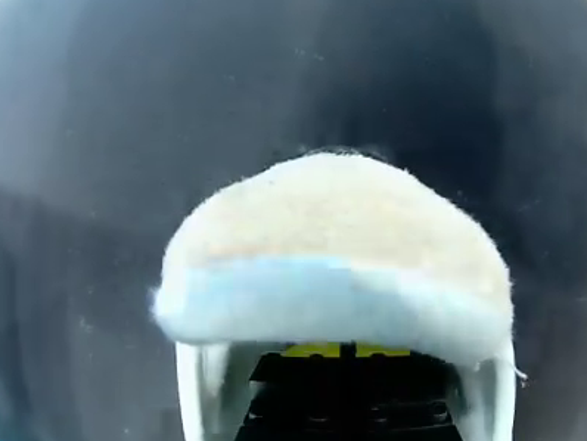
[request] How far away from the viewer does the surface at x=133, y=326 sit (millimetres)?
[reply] ~151 millimetres
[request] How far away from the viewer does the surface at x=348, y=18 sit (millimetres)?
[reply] ~155 millimetres
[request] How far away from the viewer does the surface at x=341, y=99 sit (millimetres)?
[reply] ~149 millimetres
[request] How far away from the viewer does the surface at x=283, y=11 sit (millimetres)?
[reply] ~160 millimetres
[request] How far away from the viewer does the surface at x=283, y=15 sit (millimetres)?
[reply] ~160 millimetres
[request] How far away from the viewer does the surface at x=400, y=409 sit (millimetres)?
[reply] ~65 millimetres
